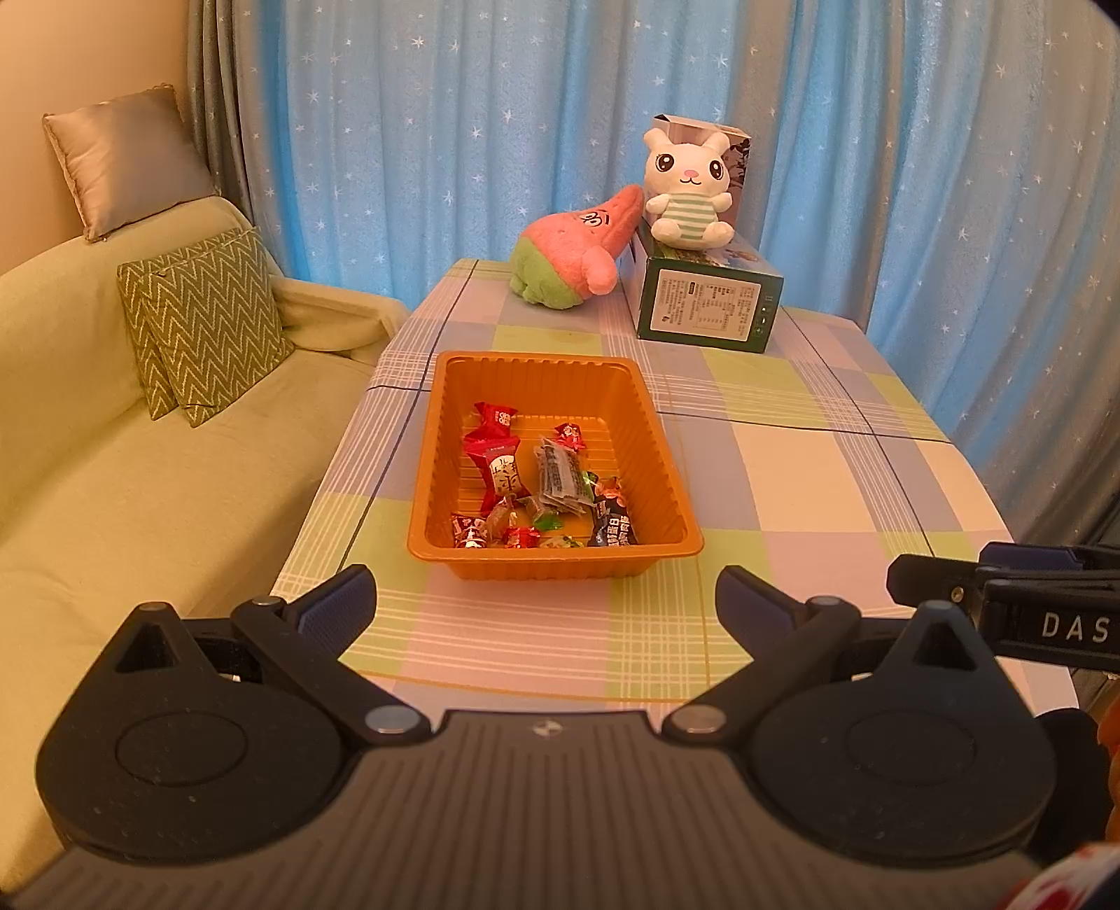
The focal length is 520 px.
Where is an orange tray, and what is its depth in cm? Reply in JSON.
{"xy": [600, 393], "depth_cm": 56.7}
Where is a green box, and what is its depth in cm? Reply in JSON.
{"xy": [713, 298], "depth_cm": 68.9}
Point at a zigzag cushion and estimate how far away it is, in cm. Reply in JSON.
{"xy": [211, 317], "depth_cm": 99.3}
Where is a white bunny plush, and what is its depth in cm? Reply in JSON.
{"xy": [686, 178], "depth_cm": 63.2}
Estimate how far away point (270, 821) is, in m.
0.038
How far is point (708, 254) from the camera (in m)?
0.691
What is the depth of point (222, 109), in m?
1.040
